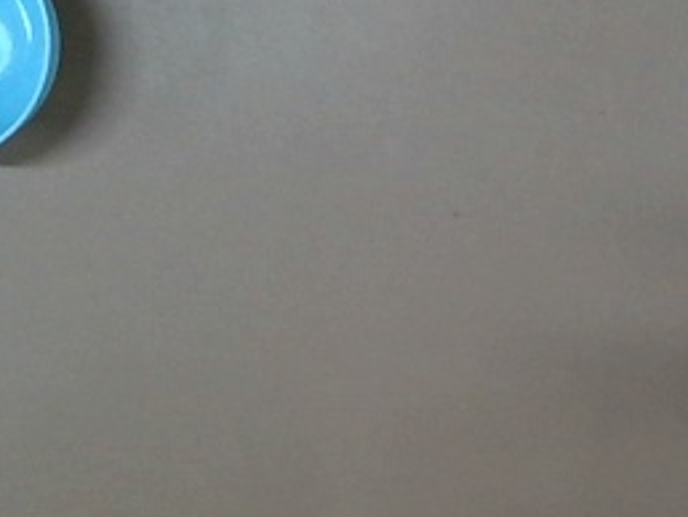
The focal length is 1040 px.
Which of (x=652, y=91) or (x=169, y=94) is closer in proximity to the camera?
(x=652, y=91)

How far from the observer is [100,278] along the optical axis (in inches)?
25.78

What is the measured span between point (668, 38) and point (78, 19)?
0.345 m

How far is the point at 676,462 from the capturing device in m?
0.622

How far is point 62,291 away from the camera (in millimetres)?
660

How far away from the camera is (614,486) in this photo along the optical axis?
0.630m

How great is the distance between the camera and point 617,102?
59.2 cm

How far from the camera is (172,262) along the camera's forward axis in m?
0.647

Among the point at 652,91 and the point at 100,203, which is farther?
the point at 100,203

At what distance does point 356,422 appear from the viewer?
0.647m

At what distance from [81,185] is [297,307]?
0.148 m

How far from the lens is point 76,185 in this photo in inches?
25.49

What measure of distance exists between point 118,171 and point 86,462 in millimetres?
183

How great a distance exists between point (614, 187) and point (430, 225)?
112 mm

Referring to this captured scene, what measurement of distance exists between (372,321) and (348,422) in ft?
0.216

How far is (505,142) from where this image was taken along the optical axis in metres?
0.606

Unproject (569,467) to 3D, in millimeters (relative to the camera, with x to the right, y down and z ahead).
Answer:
(140, 130, 632)

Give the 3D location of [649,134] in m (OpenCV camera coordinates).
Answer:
(0.181, -0.074, 0.593)

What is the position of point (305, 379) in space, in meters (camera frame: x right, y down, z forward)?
(-0.022, 0.074, 0.647)

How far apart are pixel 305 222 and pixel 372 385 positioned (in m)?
0.108
